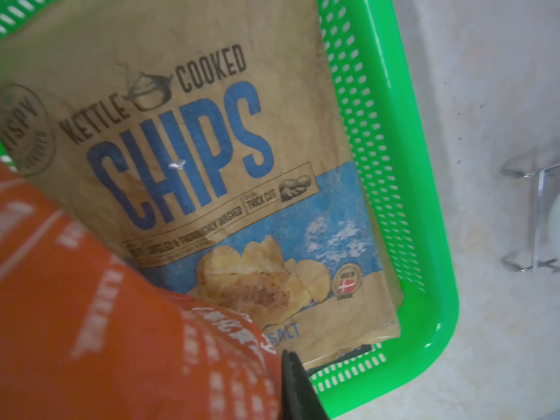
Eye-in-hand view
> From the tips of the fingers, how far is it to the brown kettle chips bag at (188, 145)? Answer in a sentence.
From the end effector fingertips to the brown kettle chips bag at (188, 145) it is 115 mm.
